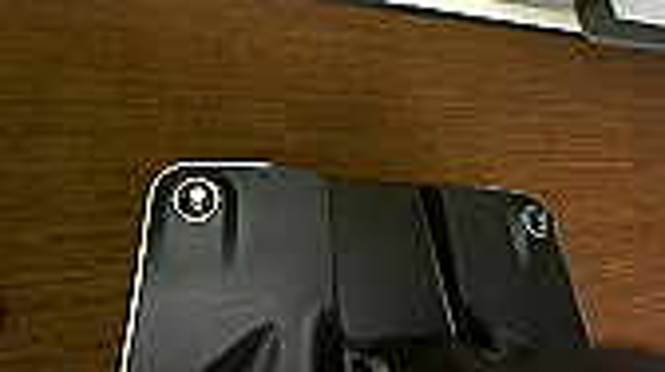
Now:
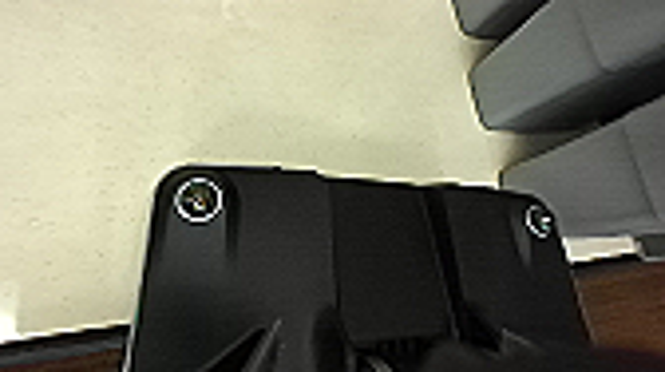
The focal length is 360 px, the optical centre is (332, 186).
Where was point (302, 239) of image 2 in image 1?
[301, 239]
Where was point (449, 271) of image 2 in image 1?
[446, 270]
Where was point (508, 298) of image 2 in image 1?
[505, 298]
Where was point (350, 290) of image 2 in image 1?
[348, 290]
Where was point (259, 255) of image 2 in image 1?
[257, 255]
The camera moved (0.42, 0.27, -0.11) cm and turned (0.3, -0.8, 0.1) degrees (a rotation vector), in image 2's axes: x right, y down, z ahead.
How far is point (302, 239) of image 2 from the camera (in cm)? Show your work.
Same point in image 1: (301, 239)
Lens distortion: small
With the camera's turn undone = (301, 239) rotated by (-0.3, 0.8, -0.1) degrees = (306, 241)
Shift in x = 306 - 302 = 4 px, too small to triangulate
Estimated depth ~ 46.7 cm
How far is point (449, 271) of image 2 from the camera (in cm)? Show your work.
Same point in image 1: (446, 270)
Lens distortion: small
With the camera's turn undone = (446, 270) rotated by (-0.3, 0.8, -0.1) degrees = (452, 272)
Shift in x = 452 - 449 = 3 px, too small to triangulate
Estimated depth ~ 53.4 cm
